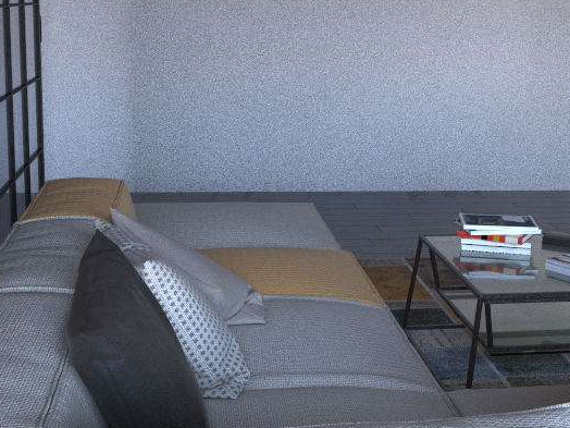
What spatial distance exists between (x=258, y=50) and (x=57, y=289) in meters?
4.29

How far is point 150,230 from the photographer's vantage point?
8.73 ft

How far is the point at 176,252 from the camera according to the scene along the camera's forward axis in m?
2.56

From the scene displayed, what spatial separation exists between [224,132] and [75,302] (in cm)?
449

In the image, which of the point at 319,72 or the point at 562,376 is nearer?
the point at 562,376

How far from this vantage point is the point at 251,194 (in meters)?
6.34

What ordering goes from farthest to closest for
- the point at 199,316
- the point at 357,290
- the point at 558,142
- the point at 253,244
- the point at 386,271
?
the point at 558,142, the point at 386,271, the point at 253,244, the point at 357,290, the point at 199,316

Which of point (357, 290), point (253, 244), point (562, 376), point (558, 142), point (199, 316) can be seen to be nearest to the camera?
point (199, 316)

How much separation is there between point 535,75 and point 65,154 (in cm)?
314

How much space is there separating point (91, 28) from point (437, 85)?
2250mm

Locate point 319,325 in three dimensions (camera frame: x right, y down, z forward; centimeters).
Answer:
(9, 29, 257)

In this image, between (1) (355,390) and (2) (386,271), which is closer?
(1) (355,390)

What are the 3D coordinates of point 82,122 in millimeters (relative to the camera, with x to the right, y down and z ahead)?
(-1266, -577, 6217)

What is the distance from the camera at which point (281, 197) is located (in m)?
6.25

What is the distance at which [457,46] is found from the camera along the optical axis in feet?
20.8

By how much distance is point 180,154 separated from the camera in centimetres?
632

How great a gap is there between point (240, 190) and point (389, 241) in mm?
1543

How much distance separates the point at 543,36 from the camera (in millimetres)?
6397

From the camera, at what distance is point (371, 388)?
7.34 ft

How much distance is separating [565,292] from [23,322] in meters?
1.68

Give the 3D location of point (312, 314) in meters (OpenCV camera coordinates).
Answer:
(0.08, 0.27, 2.66)

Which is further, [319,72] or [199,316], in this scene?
[319,72]

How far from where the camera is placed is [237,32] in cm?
619
